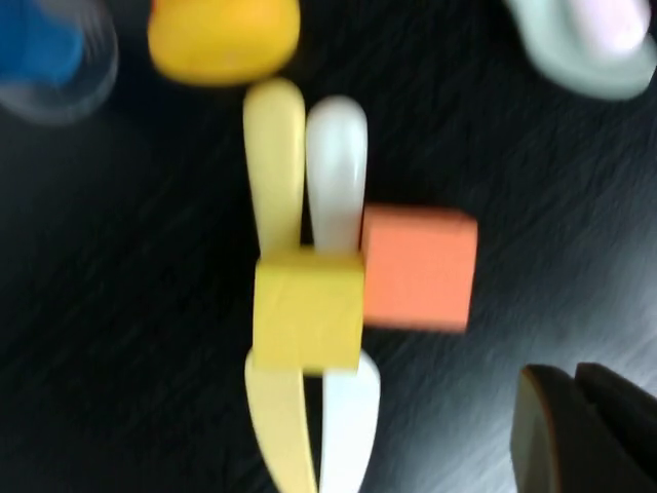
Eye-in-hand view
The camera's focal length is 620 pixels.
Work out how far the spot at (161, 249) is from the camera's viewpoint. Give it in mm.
239
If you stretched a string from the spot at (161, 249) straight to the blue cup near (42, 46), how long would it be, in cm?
8.0
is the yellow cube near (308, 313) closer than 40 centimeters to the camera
yes
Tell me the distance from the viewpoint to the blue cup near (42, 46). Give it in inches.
8.3
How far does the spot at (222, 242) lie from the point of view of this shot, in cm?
23.8
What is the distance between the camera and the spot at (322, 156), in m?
0.226
